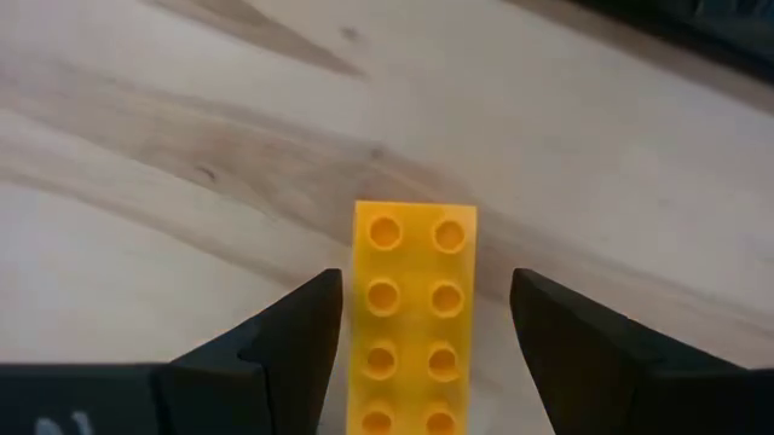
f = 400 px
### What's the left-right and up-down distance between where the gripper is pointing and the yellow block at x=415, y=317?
left: 0.004 m; down: 0.005 m

